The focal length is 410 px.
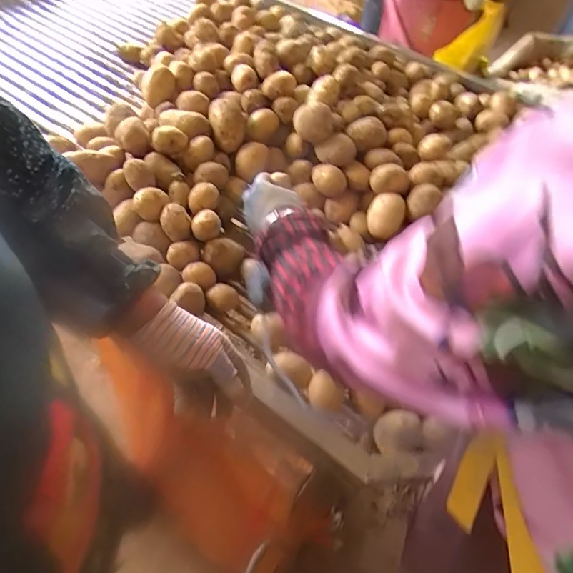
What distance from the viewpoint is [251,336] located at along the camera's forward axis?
598 millimetres

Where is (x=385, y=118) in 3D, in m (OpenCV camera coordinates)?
(0.194, -0.328, 0.795)

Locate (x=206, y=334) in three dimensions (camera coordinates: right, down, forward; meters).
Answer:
(-0.085, 0.051, 0.429)

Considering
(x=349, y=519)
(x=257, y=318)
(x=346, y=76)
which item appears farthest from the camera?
(x=349, y=519)

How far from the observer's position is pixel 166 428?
3.189 ft

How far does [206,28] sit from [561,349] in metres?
0.989

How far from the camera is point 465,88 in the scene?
1041 mm

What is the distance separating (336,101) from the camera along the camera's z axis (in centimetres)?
77.7

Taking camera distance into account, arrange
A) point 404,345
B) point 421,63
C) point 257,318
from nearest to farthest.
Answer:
1. point 404,345
2. point 257,318
3. point 421,63

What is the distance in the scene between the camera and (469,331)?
0.651ft

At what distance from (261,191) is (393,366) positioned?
40.5cm

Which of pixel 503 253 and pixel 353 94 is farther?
pixel 353 94

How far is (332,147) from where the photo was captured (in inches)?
27.94

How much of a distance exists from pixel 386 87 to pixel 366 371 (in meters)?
0.920

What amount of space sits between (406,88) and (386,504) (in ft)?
3.728

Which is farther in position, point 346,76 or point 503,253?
point 346,76

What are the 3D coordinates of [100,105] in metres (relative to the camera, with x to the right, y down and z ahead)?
(-0.403, -0.392, 0.879)

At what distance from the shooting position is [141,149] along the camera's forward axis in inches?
27.07

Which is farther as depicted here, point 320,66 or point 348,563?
point 348,563

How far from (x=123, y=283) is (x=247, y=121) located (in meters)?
0.488

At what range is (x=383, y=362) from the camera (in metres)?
0.264

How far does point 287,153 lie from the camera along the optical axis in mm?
776

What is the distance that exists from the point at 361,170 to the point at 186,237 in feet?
1.087
